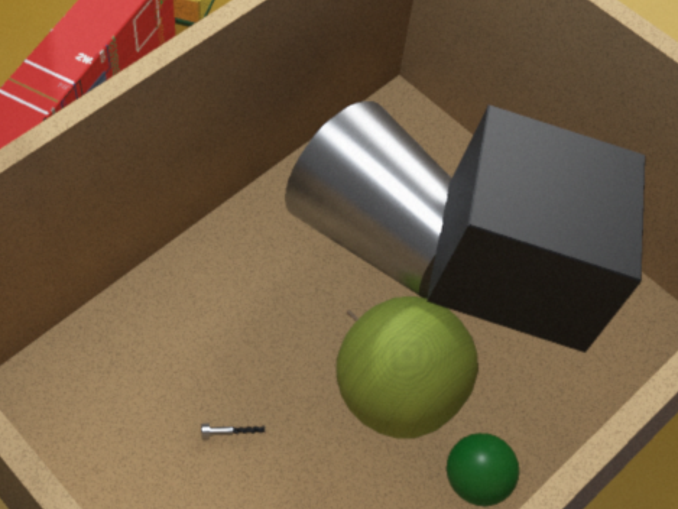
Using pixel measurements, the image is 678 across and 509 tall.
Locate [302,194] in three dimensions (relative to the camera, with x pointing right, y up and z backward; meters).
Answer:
(-0.021, 0.034, -0.636)

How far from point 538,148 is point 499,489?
0.186 metres

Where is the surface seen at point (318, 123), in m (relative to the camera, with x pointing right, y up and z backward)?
(-0.014, 0.088, -0.753)

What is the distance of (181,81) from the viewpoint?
23.35 inches

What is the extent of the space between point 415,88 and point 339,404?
24.7 centimetres

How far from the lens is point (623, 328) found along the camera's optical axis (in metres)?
0.704

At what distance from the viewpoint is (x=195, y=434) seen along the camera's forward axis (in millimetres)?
646

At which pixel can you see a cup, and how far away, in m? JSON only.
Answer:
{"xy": [372, 193], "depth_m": 0.615}

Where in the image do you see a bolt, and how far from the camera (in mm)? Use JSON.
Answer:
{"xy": [229, 430], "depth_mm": 641}

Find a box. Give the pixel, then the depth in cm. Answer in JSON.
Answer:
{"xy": [541, 230], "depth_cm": 52.7}

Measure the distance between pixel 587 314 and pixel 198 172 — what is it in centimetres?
25.4

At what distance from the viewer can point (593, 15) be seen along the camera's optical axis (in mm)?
621

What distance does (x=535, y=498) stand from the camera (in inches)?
18.42

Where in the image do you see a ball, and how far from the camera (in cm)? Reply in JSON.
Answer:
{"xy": [483, 469], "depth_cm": 60.9}

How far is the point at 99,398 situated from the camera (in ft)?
2.140

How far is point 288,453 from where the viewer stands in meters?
0.645

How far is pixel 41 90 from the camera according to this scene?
654 millimetres

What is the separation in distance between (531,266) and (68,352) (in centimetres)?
29.1
